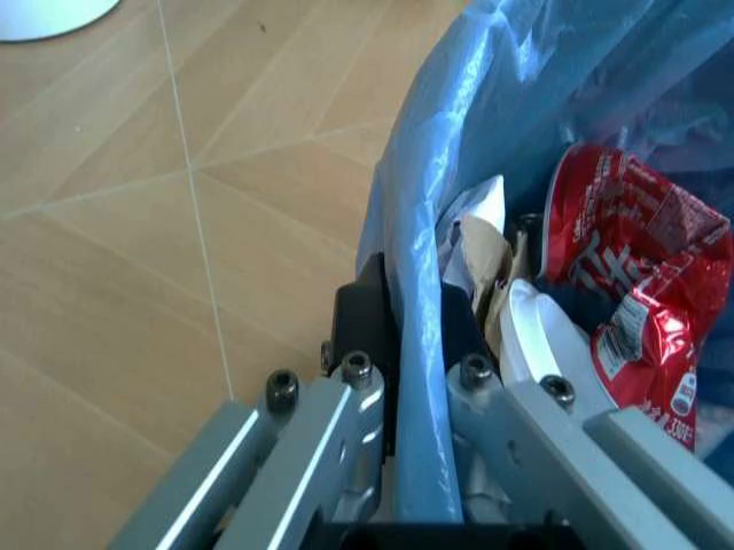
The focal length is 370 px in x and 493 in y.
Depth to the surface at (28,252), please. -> Around 0.489 m.
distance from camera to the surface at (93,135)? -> The depth is 0.591 m.
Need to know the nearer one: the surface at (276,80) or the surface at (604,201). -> I'd say the surface at (604,201).
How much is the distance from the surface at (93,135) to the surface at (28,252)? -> About 0.178 m, straight-line.
